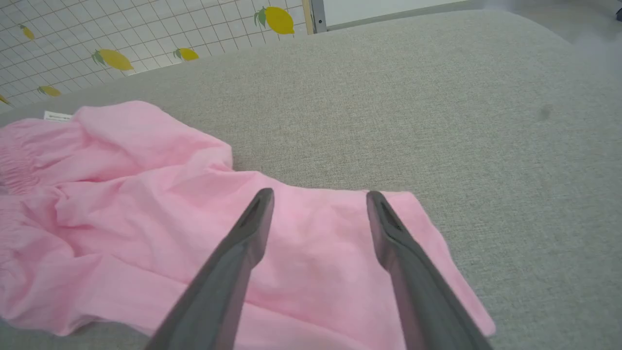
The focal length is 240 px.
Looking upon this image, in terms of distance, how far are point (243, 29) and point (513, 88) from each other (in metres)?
0.792

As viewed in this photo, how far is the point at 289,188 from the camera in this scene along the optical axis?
0.178m

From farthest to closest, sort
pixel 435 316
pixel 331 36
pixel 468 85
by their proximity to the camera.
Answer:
1. pixel 331 36
2. pixel 468 85
3. pixel 435 316

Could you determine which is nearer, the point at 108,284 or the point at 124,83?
the point at 108,284

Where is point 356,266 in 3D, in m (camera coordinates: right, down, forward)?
(0.028, 0.055, 0.144)

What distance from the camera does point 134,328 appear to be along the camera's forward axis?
0.151 m

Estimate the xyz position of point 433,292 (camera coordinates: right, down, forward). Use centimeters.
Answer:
(3.2, 3.1, 6.3)

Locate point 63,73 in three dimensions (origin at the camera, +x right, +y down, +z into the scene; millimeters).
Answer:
(-911, -371, 840)

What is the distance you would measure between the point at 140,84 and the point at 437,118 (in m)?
0.384

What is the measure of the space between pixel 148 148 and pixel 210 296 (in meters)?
0.184

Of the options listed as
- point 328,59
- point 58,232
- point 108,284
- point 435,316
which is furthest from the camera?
point 328,59

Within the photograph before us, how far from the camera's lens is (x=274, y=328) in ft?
0.439

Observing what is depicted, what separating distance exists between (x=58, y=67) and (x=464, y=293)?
1293 mm

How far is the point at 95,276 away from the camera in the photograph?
0.156 meters

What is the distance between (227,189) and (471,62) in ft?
0.890

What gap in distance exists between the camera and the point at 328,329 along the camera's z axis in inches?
5.26

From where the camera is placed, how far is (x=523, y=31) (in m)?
0.280

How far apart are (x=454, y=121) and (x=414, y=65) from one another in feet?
0.291

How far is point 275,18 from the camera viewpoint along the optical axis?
2.466ft

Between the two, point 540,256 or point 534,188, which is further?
point 534,188

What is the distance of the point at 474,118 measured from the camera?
7.96 inches

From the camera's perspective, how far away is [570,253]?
0.452ft

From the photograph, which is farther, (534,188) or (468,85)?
(468,85)
